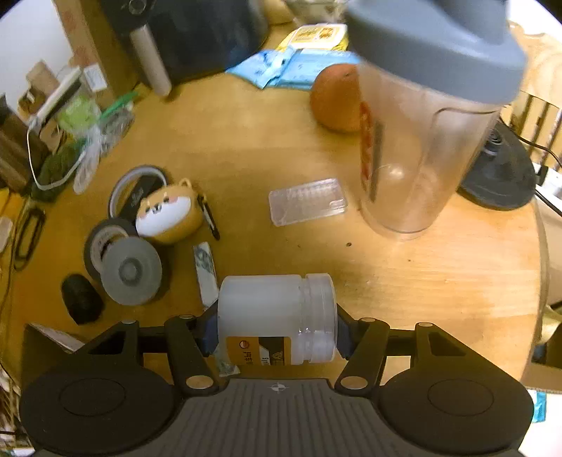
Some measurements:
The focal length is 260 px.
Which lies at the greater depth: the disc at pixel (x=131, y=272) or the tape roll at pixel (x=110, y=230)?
Checking the disc at pixel (x=131, y=272) against the tape roll at pixel (x=110, y=230), the farther from the camera turns out to be the tape roll.
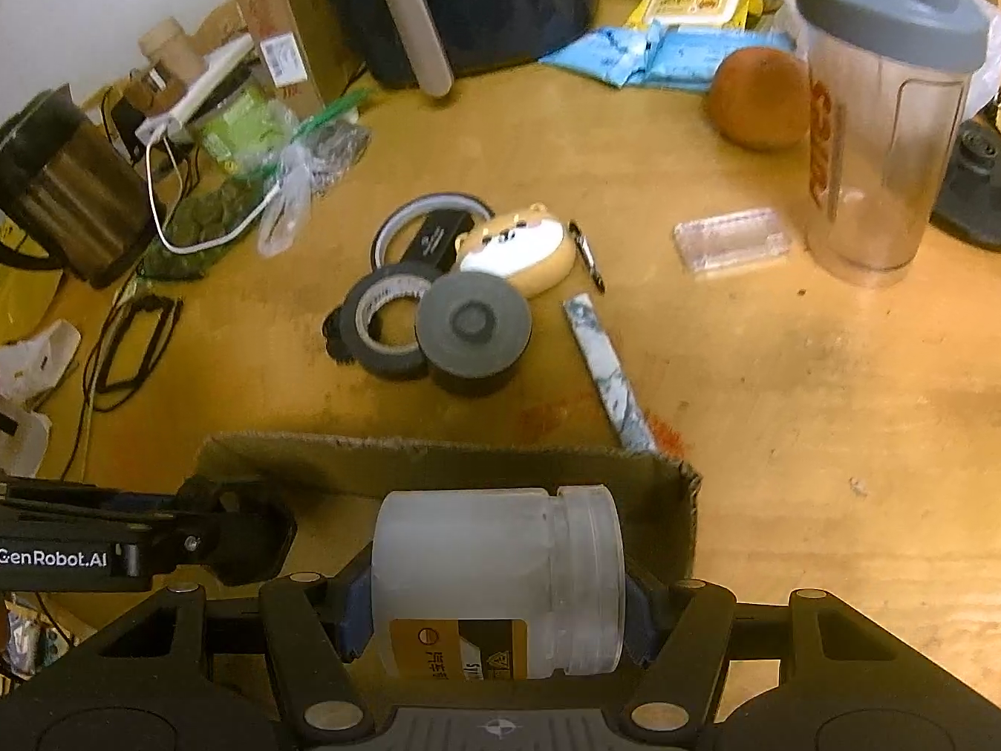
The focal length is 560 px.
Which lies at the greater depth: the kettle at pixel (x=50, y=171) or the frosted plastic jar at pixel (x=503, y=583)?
Checking the kettle at pixel (x=50, y=171) against the frosted plastic jar at pixel (x=503, y=583), the farther from the camera turns out to be the kettle.
